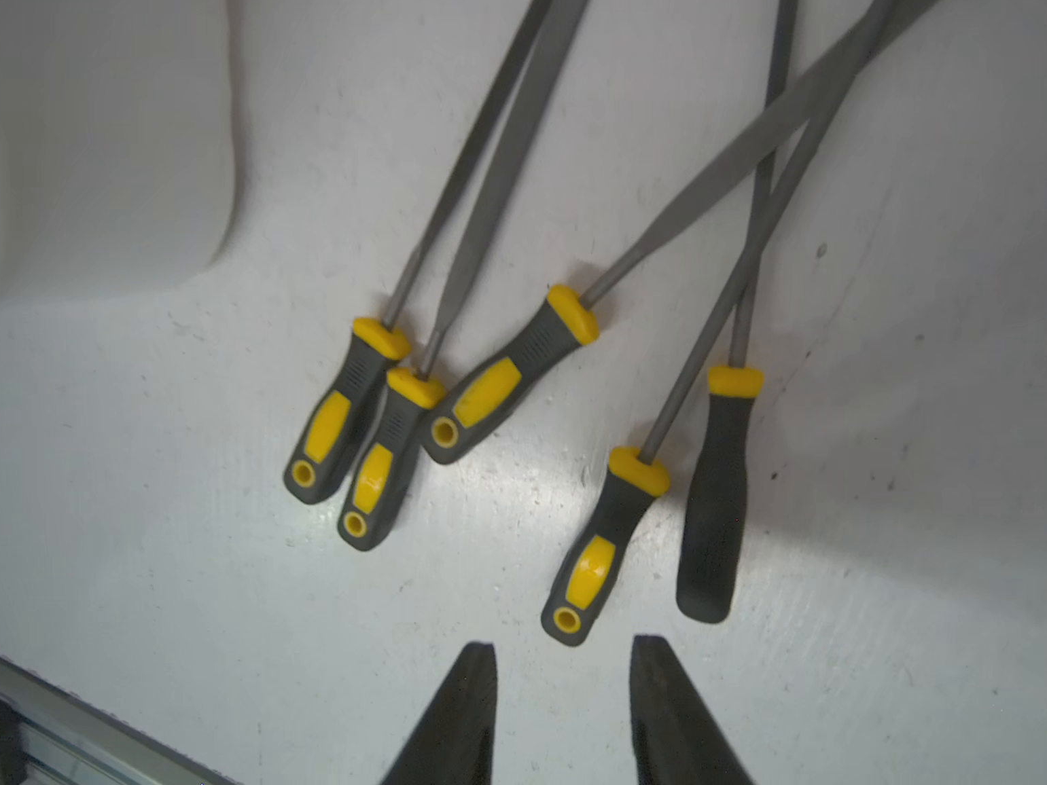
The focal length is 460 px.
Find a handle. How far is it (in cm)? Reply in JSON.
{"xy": [634, 481], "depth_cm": 11.6}
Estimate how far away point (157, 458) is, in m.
0.18
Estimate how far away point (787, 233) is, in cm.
10.4
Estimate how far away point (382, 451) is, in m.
0.13
